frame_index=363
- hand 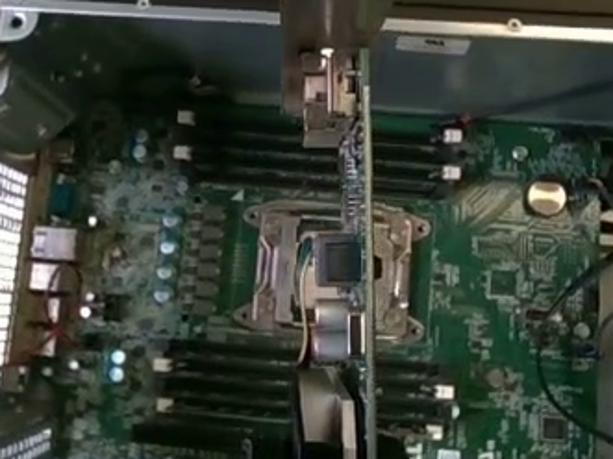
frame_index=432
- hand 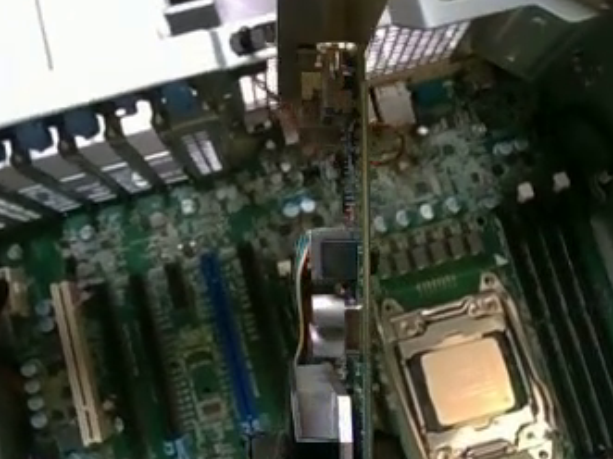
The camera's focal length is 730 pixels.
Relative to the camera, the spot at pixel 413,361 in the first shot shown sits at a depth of 39.7 centimetres.
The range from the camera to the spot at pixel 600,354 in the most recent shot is 40.1 centimetres.
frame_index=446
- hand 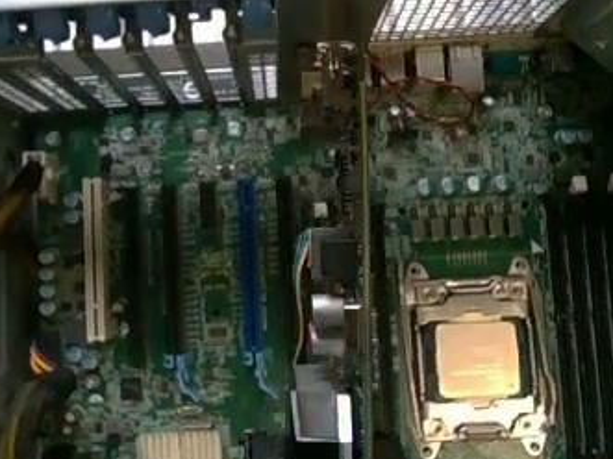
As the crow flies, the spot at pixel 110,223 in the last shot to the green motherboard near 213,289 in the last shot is 6.7 centimetres.
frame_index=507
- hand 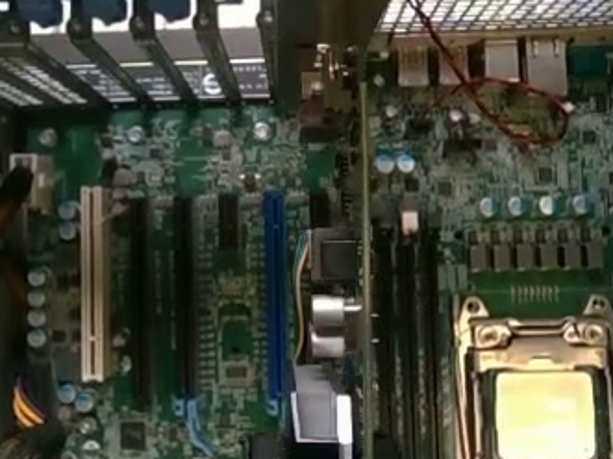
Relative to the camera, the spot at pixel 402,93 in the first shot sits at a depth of 37.8 centimetres.
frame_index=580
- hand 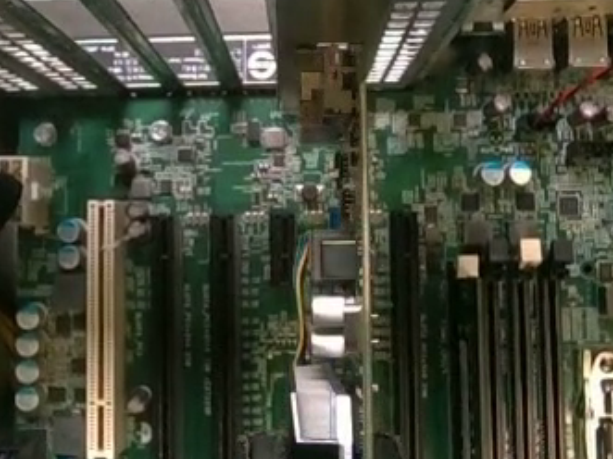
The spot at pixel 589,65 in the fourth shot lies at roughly 33.0 centimetres from the camera.
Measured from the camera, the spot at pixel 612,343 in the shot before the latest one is 33.2 centimetres away.
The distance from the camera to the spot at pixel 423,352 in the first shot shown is 39.9 centimetres.
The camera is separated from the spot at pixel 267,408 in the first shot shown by 39.6 centimetres.
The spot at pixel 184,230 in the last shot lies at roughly 25.5 centimetres from the camera.
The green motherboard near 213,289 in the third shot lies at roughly 39.3 centimetres from the camera.
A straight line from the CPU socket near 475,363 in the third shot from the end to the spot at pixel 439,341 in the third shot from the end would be 2.1 centimetres long.
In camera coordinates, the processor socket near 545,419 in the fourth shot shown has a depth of 32.7 centimetres.
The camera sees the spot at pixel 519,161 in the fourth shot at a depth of 33.7 centimetres.
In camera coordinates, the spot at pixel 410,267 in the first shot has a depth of 40.4 centimetres.
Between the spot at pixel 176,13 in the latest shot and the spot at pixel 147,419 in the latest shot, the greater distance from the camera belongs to the spot at pixel 147,419 in the latest shot.
